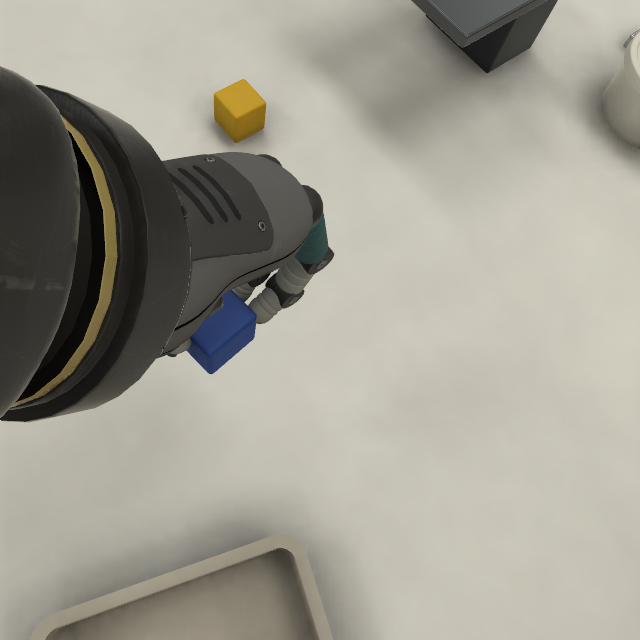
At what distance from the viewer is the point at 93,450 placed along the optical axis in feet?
1.12

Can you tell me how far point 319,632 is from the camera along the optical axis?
29.6 centimetres

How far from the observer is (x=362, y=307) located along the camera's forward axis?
1.321 ft

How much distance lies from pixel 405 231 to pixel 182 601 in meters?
0.28

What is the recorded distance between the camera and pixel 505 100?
19.64 inches

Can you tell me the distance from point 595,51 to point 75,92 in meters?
0.45

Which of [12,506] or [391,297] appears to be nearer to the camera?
[12,506]

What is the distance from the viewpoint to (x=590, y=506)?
37.1 cm

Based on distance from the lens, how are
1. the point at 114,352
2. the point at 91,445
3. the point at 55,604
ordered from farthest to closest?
the point at 91,445, the point at 55,604, the point at 114,352

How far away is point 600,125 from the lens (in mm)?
503

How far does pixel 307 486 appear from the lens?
35.1cm

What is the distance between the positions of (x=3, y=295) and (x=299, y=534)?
289mm

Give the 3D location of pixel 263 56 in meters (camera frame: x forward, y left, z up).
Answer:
(0.479, 0.046, 0.213)

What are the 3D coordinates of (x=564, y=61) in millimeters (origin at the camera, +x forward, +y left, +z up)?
(528, -219, 231)

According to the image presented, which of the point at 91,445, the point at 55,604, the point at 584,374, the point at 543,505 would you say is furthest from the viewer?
the point at 584,374

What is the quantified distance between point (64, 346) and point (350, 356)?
0.29 metres

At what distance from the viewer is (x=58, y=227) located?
8.7 centimetres

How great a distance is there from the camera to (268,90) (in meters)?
0.47

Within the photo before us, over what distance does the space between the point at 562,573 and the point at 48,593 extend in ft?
0.95

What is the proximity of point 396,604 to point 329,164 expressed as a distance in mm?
302

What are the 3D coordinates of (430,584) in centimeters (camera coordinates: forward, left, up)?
(33.9, -6.3, -15.2)

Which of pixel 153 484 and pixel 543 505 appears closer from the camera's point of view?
pixel 153 484
